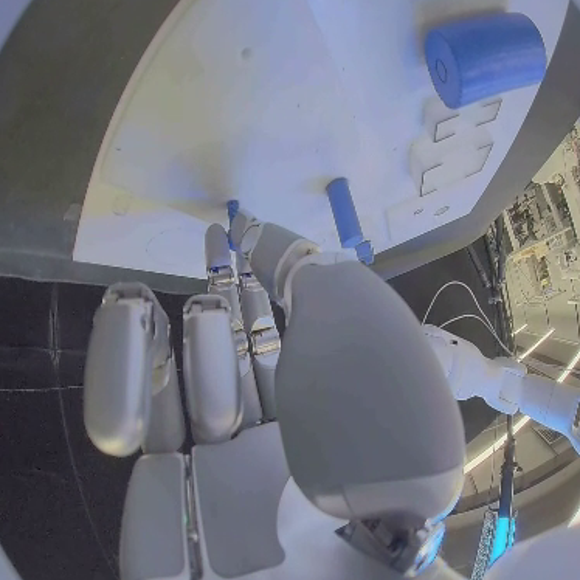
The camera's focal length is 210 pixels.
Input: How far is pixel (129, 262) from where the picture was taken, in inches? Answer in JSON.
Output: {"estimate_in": 6.8}
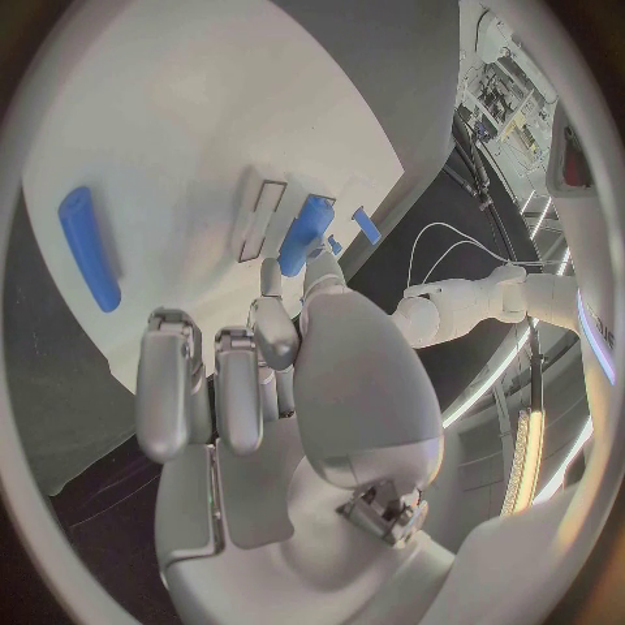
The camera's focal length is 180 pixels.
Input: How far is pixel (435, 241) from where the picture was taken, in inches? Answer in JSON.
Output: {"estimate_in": 22.0}
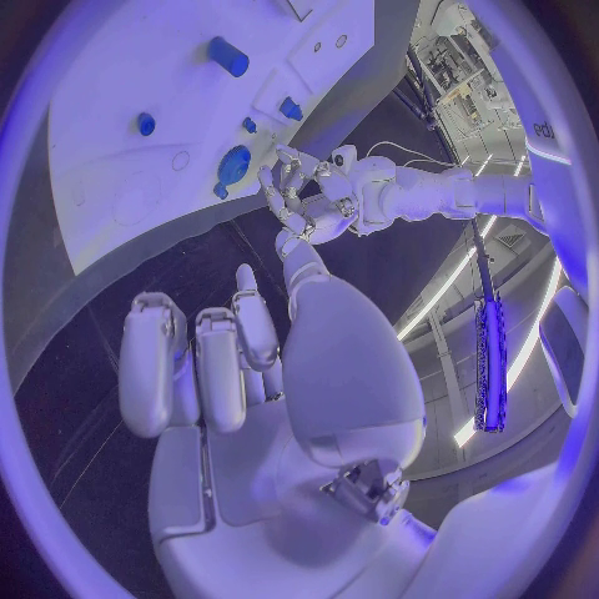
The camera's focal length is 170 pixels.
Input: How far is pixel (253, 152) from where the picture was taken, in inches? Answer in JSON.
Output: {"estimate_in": 10.0}
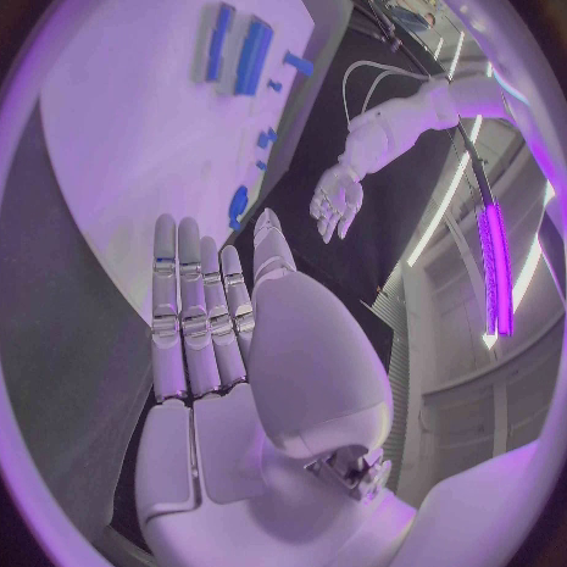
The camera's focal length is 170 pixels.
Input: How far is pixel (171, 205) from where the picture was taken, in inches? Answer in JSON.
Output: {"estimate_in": 5.3}
